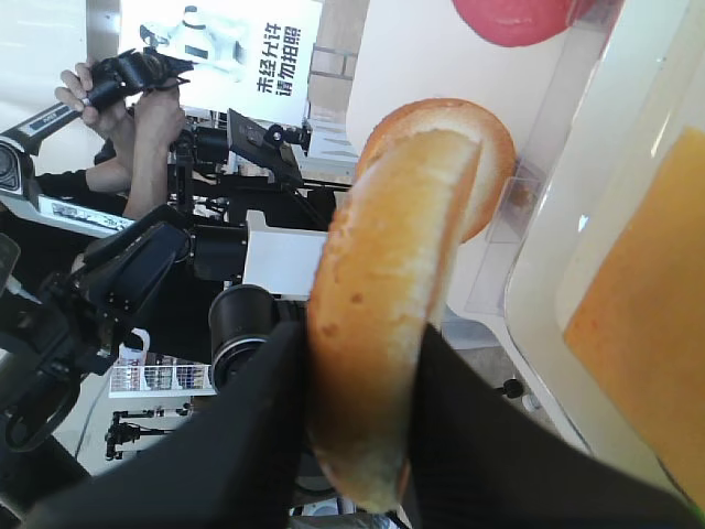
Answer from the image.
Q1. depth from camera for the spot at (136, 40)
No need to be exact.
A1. 279 cm

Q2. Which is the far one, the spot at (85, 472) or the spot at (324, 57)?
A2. The spot at (324, 57)

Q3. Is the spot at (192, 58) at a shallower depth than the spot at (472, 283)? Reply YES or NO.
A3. NO

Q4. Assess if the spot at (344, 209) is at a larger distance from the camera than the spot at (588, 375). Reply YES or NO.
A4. NO

